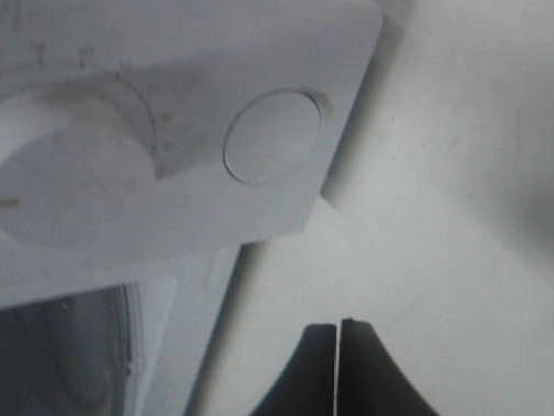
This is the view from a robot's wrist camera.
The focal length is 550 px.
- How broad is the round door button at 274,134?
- About 0.04 m across.
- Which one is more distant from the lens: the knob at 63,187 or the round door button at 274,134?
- The more distant is the round door button.
